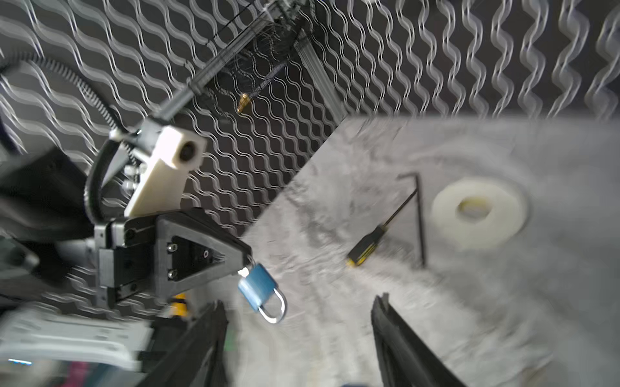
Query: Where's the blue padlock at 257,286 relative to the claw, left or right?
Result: left
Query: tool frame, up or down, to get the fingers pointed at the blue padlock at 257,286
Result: down
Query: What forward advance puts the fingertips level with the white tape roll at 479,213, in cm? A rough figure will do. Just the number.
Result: 22
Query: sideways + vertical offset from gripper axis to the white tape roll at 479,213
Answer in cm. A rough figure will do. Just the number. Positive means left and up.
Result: (-29, -10)
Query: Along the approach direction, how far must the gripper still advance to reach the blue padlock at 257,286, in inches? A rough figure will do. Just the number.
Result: 2
